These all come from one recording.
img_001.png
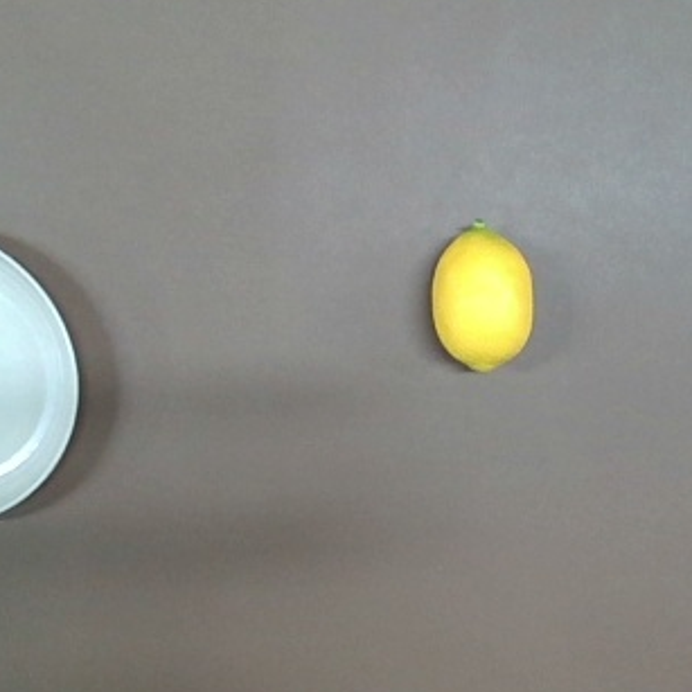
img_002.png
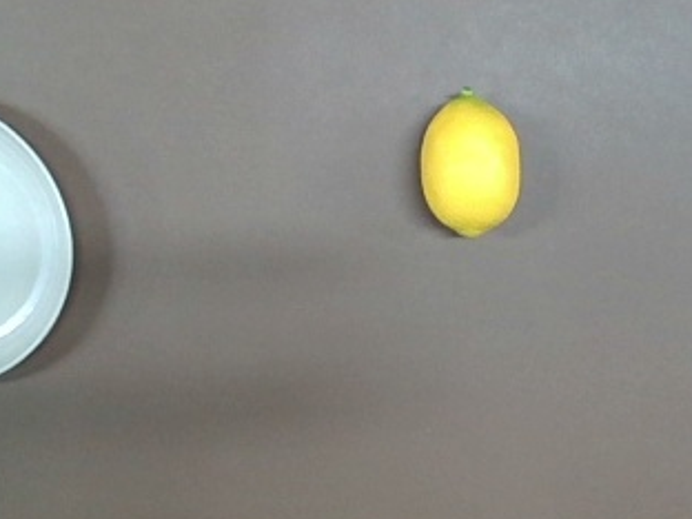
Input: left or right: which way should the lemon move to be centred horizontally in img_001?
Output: left
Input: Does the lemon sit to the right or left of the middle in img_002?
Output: right
